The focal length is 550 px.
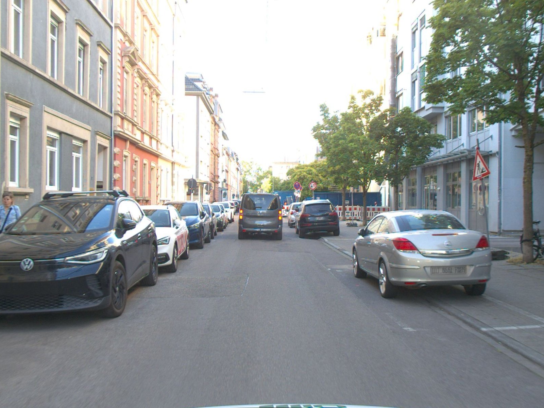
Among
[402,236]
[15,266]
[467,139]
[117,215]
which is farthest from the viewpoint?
[467,139]

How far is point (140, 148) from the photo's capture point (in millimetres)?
29582

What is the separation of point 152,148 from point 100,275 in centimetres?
2620

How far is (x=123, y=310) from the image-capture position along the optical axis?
7.44 m

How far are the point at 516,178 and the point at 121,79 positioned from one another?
17618 mm

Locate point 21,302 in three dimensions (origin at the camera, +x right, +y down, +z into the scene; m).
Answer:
(-3.12, 1.17, 6.86)

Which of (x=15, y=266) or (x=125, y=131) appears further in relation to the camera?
(x=125, y=131)

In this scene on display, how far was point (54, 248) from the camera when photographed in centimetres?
683

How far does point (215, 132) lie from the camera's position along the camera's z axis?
78777mm

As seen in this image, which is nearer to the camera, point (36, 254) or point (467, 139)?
point (36, 254)

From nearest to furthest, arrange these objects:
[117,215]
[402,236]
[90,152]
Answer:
[117,215]
[402,236]
[90,152]

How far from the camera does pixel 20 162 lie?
49.2 ft

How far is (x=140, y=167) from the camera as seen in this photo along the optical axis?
29569mm

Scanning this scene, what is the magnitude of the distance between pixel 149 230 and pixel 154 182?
24617 mm

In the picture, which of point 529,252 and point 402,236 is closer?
point 402,236

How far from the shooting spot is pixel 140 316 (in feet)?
24.6

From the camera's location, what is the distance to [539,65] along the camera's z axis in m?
11.9

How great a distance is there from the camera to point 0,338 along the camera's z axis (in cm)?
648

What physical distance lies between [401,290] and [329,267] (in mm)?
4343

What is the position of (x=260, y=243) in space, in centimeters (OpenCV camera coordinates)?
(-41, 138, 2013)

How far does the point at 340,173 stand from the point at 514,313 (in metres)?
27.7

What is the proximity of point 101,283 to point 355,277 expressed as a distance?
6158mm

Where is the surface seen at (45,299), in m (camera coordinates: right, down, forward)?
(-2.76, 1.11, 6.69)
